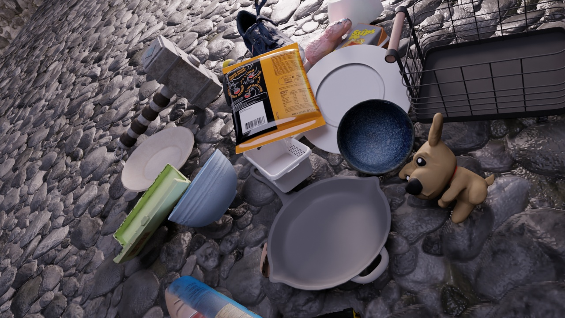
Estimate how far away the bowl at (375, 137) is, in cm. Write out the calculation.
Edges: (336, 137), (414, 137)
Actual span ~ 12.1 cm
Span in pixels = 414 - 336 = 78 px
Focal length ~ 410 px
Distance from the camera = focal length * actual span / span in pixels = 410 * 12.1 / 78 = 63.6 cm
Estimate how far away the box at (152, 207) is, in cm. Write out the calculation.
Edges: (181, 173), (113, 260)
Actual span ~ 21.4 cm
Span in pixels = sqrt((181 - 113)**2 + (260 - 173)**2) = 110 px
Distance from the camera = focal length * actual span / span in pixels = 410 * 21.4 / 110 = 79.8 cm
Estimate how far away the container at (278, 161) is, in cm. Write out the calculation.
Edges: (249, 150), (290, 191)
Actual span ~ 10.0 cm
Span in pixels = sqrt((290 - 249)**2 + (191 - 150)**2) = 58 px
Distance from the camera = focal length * actual span / span in pixels = 410 * 10.0 / 58 = 70.7 cm
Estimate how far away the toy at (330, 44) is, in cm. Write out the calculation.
Edges: (306, 60), (350, 20)
Actual span ~ 11.8 cm
Span in pixels = sqrt((350 - 306)**2 + (60 - 20)**2) = 59 px
Distance from the camera = focal length * actual span / span in pixels = 410 * 11.8 / 59 = 82.0 cm
